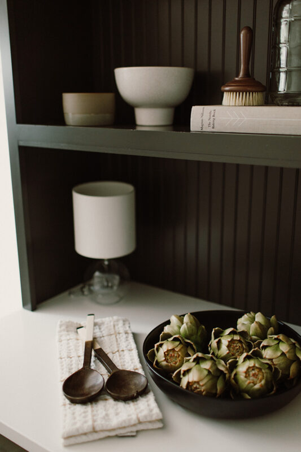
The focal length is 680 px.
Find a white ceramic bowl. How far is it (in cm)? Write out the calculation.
Pixel: (154, 91)
Edge pixels: (118, 90), (188, 91)
Size in pixels = √((188 - 118)² + (91 - 90)²) = 70 px
Real size ≈ 15.4 cm
Distance = focal length × real size / size in pixels = 680 × 15.4 / 70 = 149.6 cm
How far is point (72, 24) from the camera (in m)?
1.696
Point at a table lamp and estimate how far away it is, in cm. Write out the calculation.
Pixel: (104, 237)
Edge pixels: (104, 182), (104, 304)
Size in pixels = 304 - 182 = 122 px
Real size ≈ 29.9 cm
Distance = focal length × real size / size in pixels = 680 × 29.9 / 122 = 166.7 cm
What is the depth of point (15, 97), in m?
1.573
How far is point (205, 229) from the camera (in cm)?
171.1
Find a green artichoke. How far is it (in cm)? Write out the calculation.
Pixel: (203, 374)
Edge pixels: (175, 371), (228, 378)
Size in pixels = √((228 - 175)² + (378 - 371)²) = 53 px
Real size ≈ 9.7 cm
Distance = focal length × real size / size in pixels = 680 × 9.7 / 53 = 124.5 cm
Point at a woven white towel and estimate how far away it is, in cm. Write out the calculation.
Pixel: (103, 405)
Edge pixels: (94, 322), (112, 435)
Size in pixels = √((112 - 94)² + (435 - 322)²) = 114 px
Real size ≈ 21.8 cm
Distance = focal length × real size / size in pixels = 680 × 21.8 / 114 = 130.0 cm
